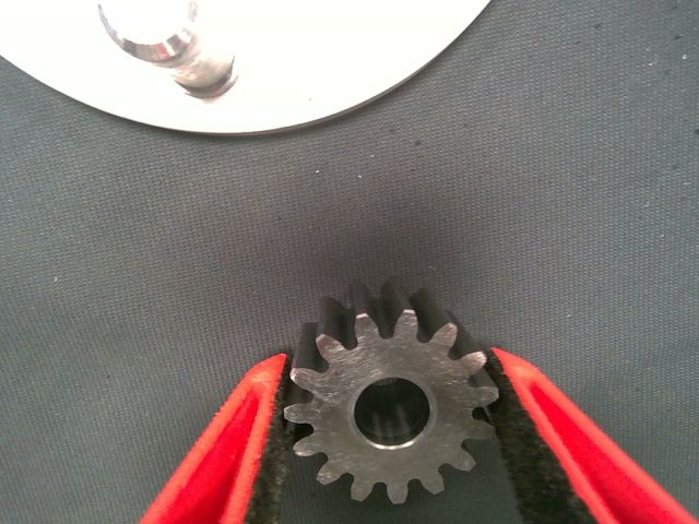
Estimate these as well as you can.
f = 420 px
What depth would a depth sensor at the camera report for the spot at pixel (343, 246)? Tell me briefly.

Estimated at 0.098 m.

Find the depth of the gear at pixel (386, 413). Answer in a sentence.

That's 0.087 m.

How far away from the viewer does the spot at pixel (191, 145) sit? Tell me briefly.

Roughly 0.092 m from the viewpoint.

Quick one: depth of the plate at pixel (328, 66)? Answer in a sentence.

I'd estimate 0.084 m.

How distant is the plate at pixel (328, 66) from the gear at pixel (386, 413)? Answer in a sentence.

They're about 0.072 m apart.

Depth of the spot at pixel (87, 380) from the viewer? Tell me briefly.

Maybe 0.102 m.

Between the spot at pixel (649, 281) and the spot at pixel (191, 145), how far is it? Tell me briefly.

Looks like 0.114 m.

In this picture, how far from the camera is the spot at pixel (649, 281)? Answer in a sentence.

It's about 0.104 m away.

